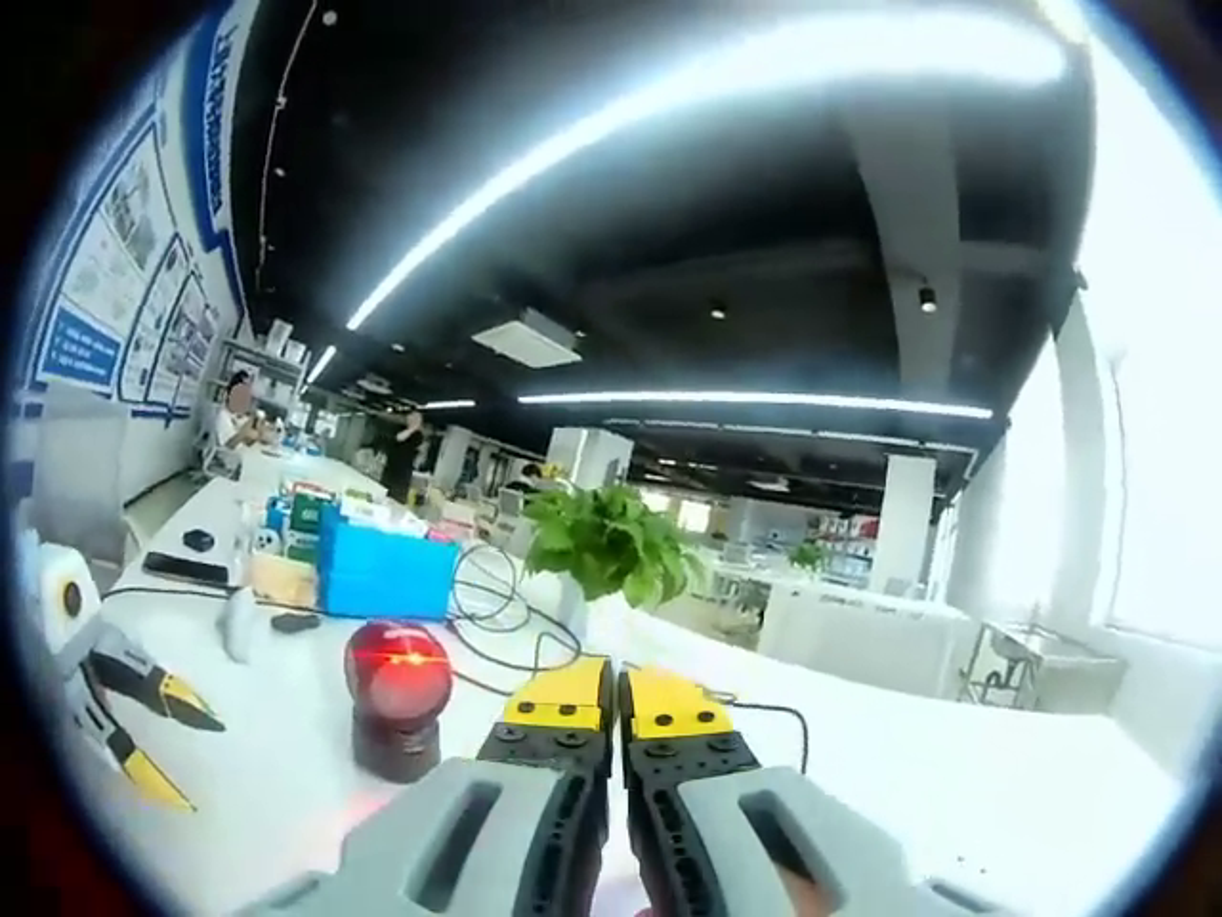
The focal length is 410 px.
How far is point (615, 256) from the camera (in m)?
2.620
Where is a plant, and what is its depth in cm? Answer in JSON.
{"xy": [600, 535], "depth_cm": 71.0}
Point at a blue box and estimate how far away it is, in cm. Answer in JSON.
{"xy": [375, 574], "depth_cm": 50.1}
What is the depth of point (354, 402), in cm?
542.4
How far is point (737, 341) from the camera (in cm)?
329.5
